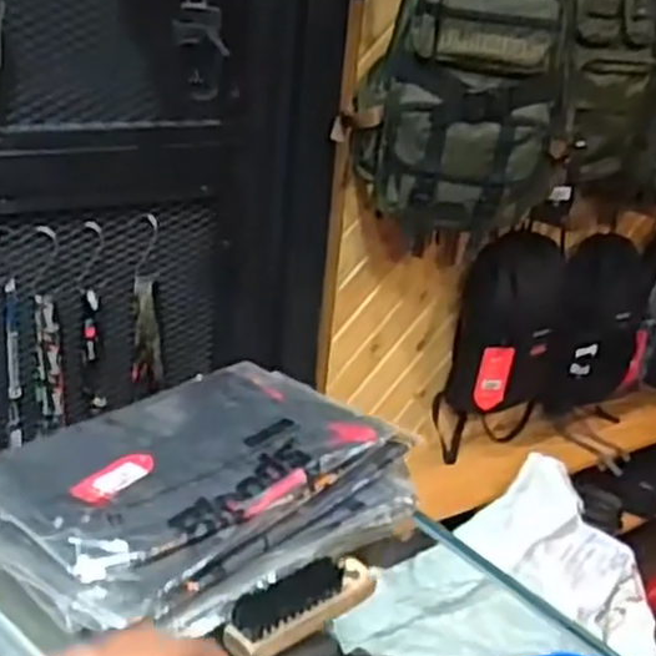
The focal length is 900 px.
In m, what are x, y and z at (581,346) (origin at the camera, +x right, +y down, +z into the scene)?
(0.548, 0.041, 1.963)

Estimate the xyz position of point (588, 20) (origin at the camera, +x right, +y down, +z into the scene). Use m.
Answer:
(0.428, -0.504, 1.533)

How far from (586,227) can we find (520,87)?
2.554 ft

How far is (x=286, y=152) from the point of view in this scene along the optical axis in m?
1.556

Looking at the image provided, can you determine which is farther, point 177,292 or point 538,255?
point 538,255

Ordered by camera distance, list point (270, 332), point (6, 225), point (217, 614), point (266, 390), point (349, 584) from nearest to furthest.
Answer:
1. point (217, 614)
2. point (349, 584)
3. point (266, 390)
4. point (6, 225)
5. point (270, 332)

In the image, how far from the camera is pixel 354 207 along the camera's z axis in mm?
1656

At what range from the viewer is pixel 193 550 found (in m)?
0.600

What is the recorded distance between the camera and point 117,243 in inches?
56.34

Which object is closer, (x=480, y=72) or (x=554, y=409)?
(x=480, y=72)

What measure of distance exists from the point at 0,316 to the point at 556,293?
1091mm

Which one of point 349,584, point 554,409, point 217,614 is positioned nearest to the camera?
point 217,614

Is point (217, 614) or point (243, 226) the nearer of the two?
point (217, 614)

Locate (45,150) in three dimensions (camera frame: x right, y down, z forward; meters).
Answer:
(-0.412, -0.258, 1.321)

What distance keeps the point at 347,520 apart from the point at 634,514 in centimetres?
178.4

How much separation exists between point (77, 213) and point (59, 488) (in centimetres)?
80.6

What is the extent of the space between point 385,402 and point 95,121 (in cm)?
84.4

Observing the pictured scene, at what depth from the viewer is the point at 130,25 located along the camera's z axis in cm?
135.1

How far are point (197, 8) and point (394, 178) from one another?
1.397 ft

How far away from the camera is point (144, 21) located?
1357mm

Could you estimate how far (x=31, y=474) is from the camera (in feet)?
2.192

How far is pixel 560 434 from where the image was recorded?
6.974 feet

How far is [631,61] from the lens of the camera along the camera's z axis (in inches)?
63.52
